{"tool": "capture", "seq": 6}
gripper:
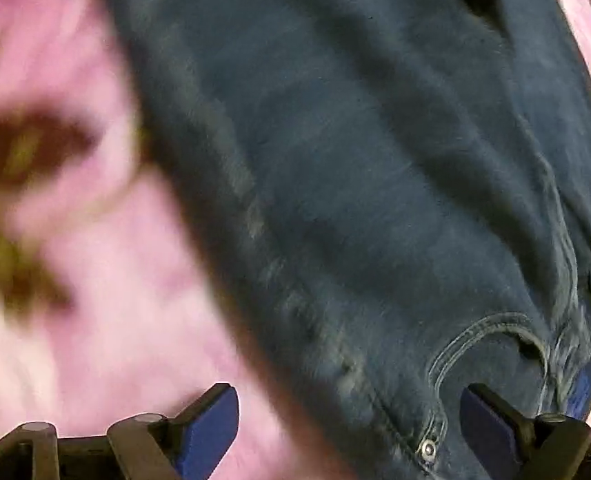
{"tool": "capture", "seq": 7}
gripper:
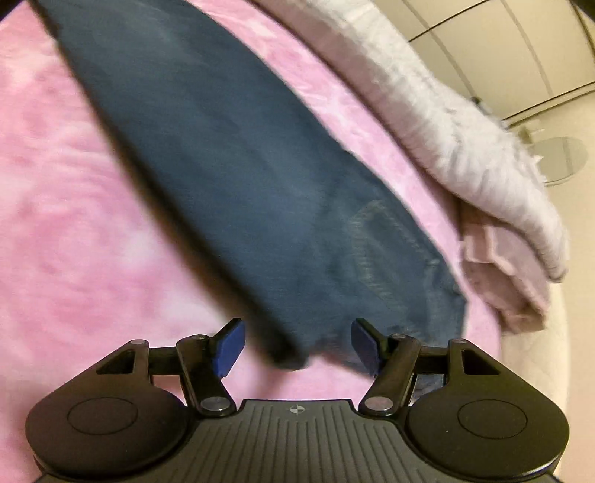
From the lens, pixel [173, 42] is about 203 mm away.
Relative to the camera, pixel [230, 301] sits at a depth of 180 mm.
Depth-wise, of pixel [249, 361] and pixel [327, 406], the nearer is pixel [327, 406].
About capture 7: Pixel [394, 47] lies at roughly 396 mm from the camera.
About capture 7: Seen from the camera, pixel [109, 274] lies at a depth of 137 mm.
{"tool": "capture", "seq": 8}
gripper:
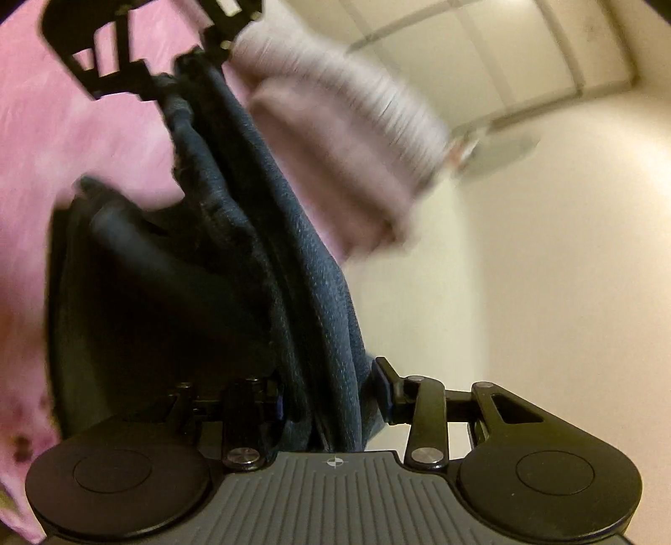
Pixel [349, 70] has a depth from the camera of 591 mm.
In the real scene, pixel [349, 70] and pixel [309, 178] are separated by 285 mm, point to point.
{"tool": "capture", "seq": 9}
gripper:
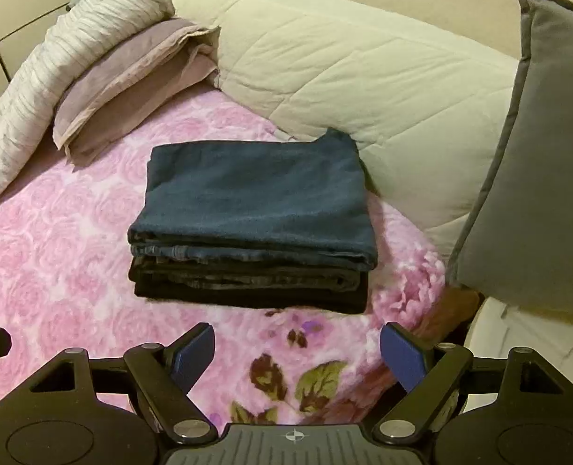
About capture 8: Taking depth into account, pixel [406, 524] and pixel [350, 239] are 709 mm apart.
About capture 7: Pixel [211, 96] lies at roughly 213 mm from the camera.
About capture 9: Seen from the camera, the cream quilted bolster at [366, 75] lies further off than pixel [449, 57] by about 88 mm.
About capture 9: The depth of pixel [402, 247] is 529 mm.
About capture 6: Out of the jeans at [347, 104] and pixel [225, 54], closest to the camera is pixel [225, 54].
